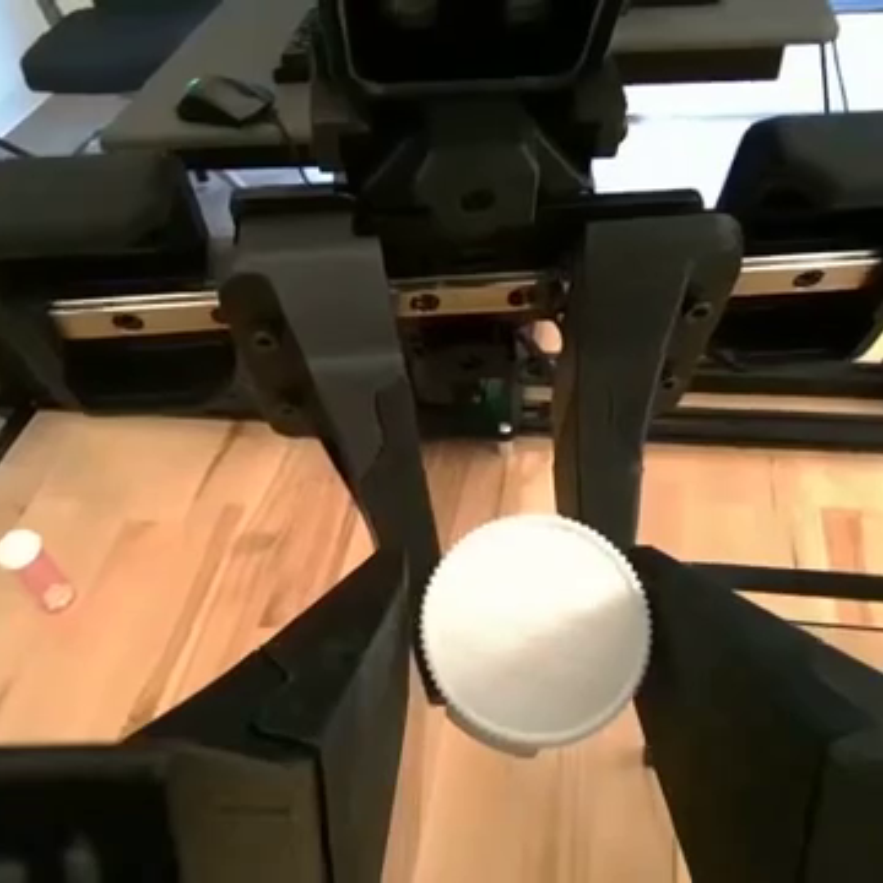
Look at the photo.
Does a 0.01 m opening suffice to grasp the white cap seen at [531, 609] across its width?

no

Estimate how far from the lens the white cap seen at [531, 609] is.

0.093 m

